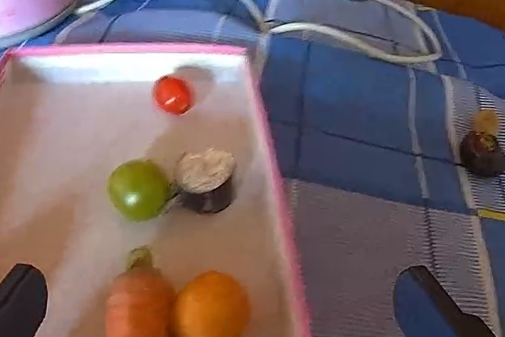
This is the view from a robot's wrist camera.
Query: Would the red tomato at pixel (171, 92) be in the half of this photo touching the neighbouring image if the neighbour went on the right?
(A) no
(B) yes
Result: A
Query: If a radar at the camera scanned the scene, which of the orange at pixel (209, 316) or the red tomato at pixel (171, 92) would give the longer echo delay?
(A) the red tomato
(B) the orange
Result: A
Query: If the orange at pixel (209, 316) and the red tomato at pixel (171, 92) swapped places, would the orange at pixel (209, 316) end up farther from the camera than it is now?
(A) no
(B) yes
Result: B
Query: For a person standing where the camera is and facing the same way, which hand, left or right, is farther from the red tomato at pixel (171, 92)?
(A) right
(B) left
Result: A
